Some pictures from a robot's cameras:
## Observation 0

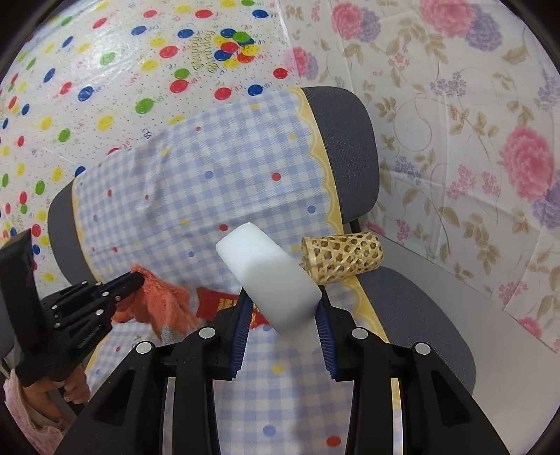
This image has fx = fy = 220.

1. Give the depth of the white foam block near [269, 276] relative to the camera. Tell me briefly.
About 11.1 cm.
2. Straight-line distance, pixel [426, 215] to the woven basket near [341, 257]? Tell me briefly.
roughly 23.3 cm
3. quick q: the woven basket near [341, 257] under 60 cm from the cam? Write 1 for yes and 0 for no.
1
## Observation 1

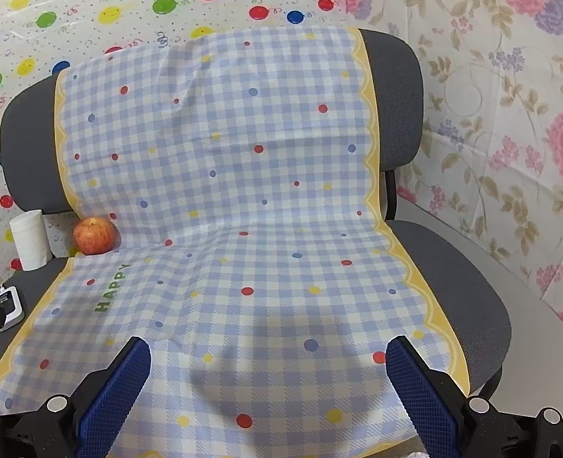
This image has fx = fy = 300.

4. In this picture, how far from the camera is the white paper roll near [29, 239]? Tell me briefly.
Estimated at 42.1 cm.
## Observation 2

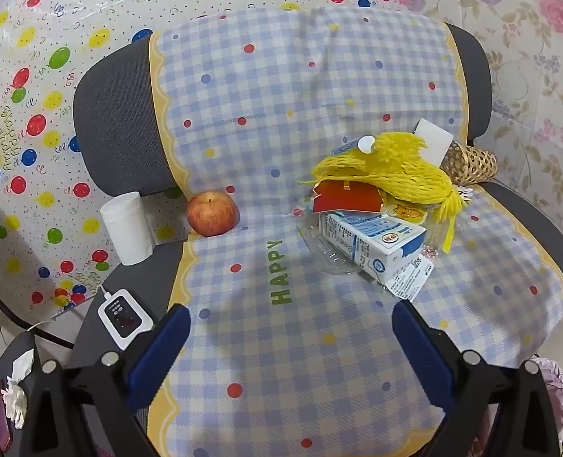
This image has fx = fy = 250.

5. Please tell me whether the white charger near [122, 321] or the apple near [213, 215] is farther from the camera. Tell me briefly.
the apple
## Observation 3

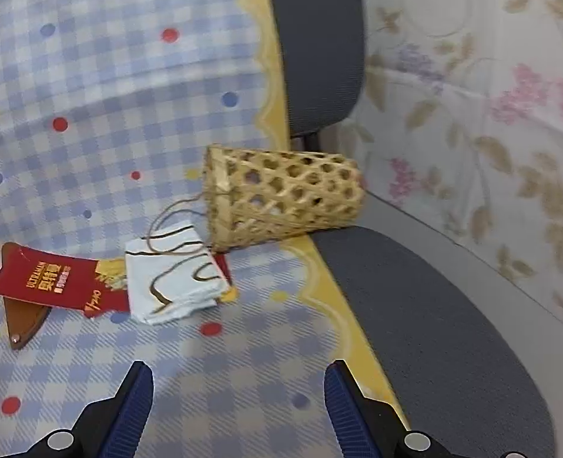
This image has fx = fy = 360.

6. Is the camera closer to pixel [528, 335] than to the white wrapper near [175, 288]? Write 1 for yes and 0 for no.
0
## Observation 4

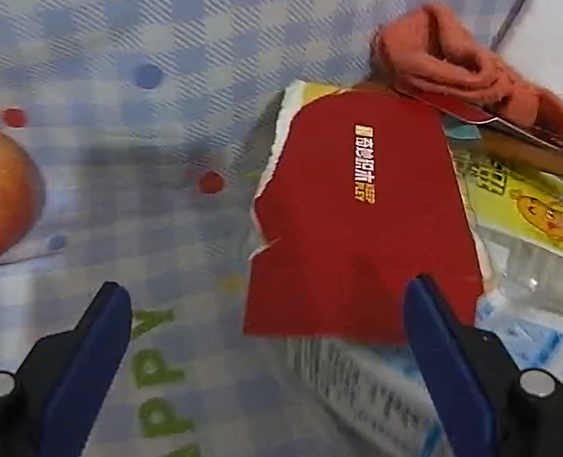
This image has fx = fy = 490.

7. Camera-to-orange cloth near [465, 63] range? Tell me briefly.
It's about 25.2 cm away.
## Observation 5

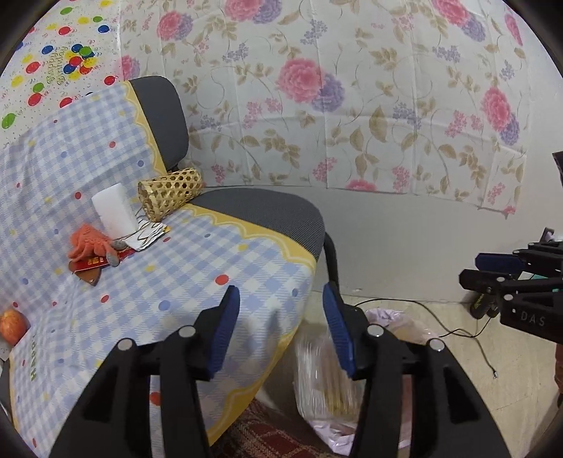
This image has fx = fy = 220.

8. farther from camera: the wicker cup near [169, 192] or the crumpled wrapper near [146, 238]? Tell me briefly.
The wicker cup is deeper.
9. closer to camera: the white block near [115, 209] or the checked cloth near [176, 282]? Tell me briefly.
Closer: the checked cloth
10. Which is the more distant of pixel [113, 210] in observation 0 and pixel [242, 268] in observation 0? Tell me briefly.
The more distant is pixel [113, 210] in observation 0.
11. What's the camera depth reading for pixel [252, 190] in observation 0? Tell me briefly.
Depth: 36.3 cm.
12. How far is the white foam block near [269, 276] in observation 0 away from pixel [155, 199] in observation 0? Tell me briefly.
The distance is about 33.5 cm.
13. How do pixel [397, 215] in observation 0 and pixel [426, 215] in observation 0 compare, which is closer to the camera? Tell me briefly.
Going with pixel [426, 215] in observation 0.
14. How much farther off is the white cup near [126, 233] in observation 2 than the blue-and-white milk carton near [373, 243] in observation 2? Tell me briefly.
Approximately 12.9 cm.
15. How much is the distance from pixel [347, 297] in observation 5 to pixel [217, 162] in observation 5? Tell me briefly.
It comes to 63.1 cm.
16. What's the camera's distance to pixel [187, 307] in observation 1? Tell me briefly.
Around 33.6 cm.
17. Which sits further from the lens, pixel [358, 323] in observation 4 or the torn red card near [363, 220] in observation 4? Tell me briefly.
the torn red card near [363, 220] in observation 4
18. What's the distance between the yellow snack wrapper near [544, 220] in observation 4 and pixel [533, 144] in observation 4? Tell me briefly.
approx 5.7 cm
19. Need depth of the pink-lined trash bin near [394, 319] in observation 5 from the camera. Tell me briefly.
It's roughly 35.6 cm from the lens.
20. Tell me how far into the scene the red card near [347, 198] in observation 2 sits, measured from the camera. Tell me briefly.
Somewhere near 27.1 cm.
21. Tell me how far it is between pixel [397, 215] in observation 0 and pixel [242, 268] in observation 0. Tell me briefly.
They're about 47.3 cm apart.
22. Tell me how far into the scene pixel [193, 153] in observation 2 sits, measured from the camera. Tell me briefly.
It's about 36.4 cm away.
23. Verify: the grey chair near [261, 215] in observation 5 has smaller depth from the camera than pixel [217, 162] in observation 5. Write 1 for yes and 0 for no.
1
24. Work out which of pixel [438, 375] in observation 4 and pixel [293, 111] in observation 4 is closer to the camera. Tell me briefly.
Should be pixel [438, 375] in observation 4.
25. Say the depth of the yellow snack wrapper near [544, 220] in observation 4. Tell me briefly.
19.5 cm or so.
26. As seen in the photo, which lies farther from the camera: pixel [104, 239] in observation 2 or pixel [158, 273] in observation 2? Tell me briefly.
I'd go with pixel [104, 239] in observation 2.
